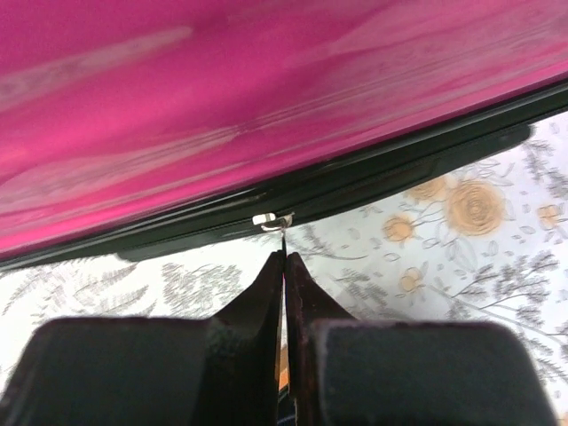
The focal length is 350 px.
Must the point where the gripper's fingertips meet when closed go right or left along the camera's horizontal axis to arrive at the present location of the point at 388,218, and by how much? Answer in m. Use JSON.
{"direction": "right", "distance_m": 0.072}

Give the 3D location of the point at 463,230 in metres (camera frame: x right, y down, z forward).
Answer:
(0.124, 0.009, 0.243)

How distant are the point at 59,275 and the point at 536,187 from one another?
351mm

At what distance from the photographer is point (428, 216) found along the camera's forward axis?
0.804ft

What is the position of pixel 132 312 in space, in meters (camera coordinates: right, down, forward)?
(-0.112, 0.069, 0.251)

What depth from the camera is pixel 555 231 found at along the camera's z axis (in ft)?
0.788

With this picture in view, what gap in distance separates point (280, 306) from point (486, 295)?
20.9 cm

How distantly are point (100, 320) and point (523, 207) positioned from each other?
279 mm

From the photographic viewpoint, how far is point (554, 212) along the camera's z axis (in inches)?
9.49

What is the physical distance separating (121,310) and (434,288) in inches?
8.84

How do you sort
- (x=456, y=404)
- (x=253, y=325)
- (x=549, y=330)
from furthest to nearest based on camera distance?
(x=549, y=330), (x=253, y=325), (x=456, y=404)

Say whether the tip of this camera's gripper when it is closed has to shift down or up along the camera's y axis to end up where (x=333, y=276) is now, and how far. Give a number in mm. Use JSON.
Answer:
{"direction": "down", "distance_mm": 23}

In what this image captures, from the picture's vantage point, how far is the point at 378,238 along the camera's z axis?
9.68 inches

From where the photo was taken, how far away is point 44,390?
0.100 ft

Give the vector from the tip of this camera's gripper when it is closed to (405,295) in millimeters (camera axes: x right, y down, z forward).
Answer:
(83, 37, 93)

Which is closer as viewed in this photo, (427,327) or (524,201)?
(427,327)

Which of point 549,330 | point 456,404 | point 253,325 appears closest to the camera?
point 456,404

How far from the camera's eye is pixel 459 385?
3.0cm

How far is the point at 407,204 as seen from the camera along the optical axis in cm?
24.7

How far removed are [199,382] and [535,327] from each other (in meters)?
0.279

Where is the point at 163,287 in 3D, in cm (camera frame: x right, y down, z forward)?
(-8.9, 5.1, 25.1)

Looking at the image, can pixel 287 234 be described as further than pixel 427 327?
Yes

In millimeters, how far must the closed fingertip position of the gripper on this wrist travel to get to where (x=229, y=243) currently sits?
109

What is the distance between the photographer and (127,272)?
25.3 cm

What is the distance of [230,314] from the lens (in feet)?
0.270

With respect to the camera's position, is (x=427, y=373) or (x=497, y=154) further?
(x=497, y=154)

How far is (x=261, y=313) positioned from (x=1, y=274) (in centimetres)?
27.2
